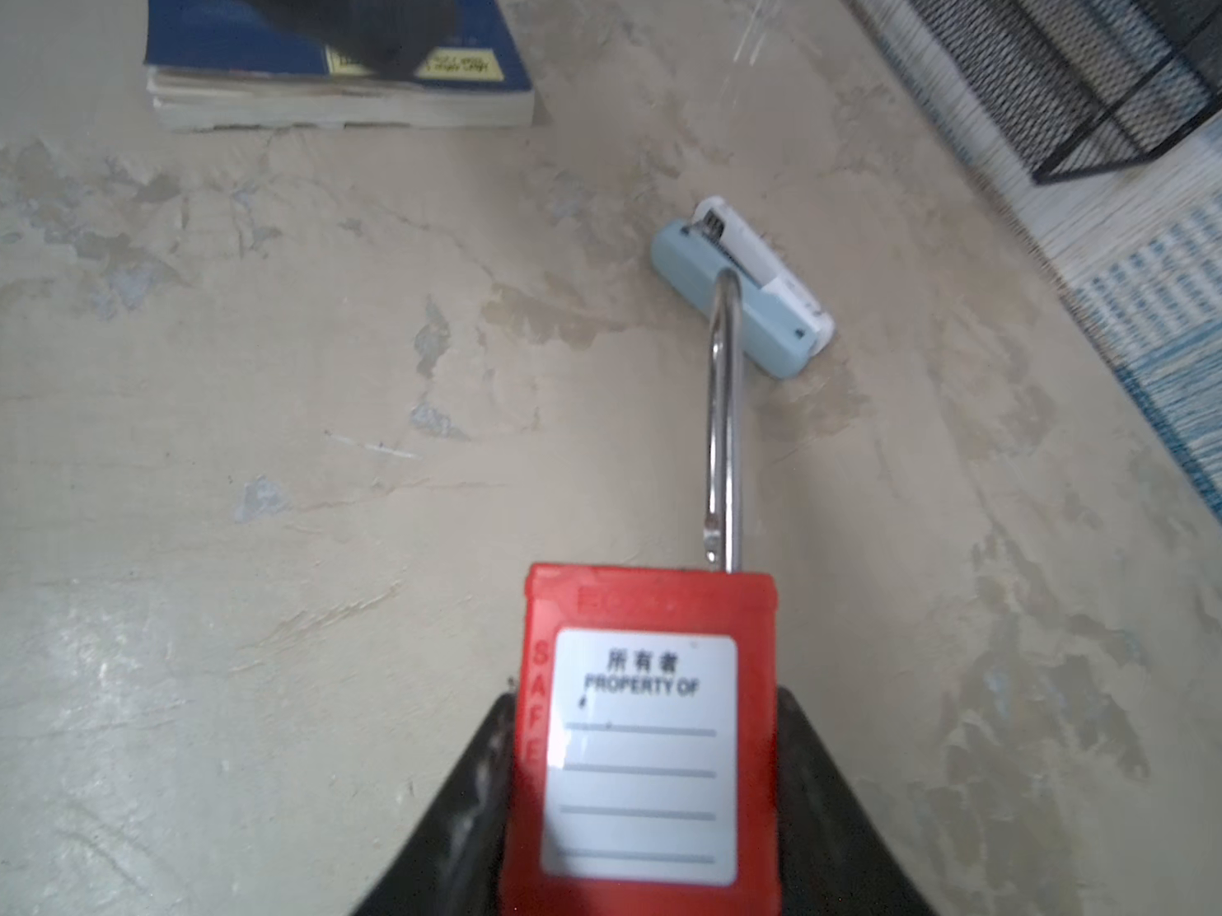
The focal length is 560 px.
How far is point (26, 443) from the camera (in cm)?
20.3
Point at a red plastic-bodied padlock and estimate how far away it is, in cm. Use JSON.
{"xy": [642, 815], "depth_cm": 7.5}
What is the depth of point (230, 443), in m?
0.222
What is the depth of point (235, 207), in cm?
26.4
